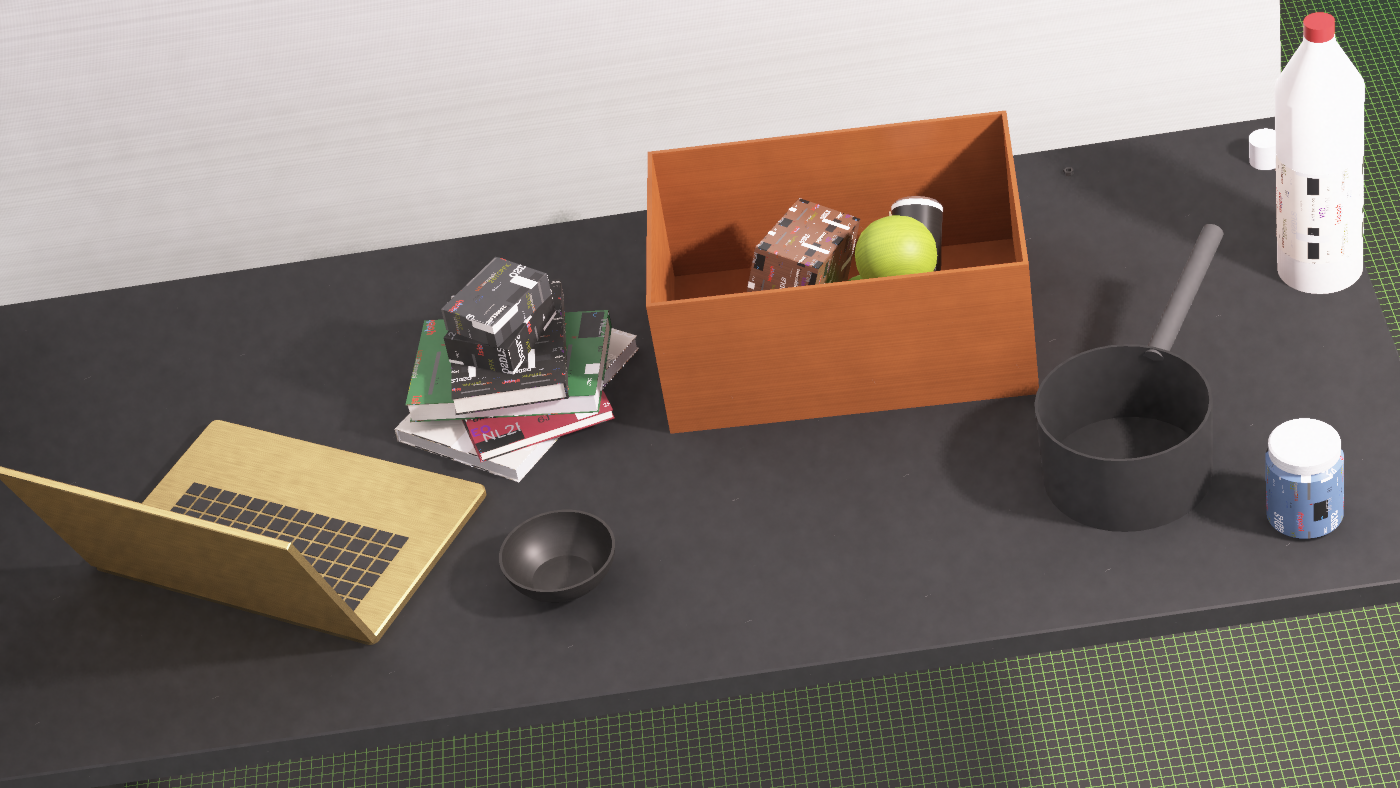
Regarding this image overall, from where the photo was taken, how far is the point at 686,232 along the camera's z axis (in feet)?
10.72

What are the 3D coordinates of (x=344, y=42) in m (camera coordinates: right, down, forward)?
(-0.408, -0.403, 3.473)

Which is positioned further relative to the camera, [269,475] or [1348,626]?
[1348,626]

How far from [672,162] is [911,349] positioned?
0.35m

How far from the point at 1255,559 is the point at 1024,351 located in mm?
336

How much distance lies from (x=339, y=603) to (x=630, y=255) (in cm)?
65.8

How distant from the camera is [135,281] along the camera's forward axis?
3676 millimetres

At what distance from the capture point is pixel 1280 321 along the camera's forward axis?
3119mm

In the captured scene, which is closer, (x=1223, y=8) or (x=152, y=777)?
(x=152, y=777)

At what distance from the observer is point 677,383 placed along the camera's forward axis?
3.07 meters

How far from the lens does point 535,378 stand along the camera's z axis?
10.145 feet

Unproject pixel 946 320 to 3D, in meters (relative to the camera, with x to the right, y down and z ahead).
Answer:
(0.246, -0.073, 3.021)

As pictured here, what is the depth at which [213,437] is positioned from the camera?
10.476 feet

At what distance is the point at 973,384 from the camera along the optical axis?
3076mm

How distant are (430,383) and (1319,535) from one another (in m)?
0.92

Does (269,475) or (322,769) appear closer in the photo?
(269,475)

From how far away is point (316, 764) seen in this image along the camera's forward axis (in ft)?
12.70
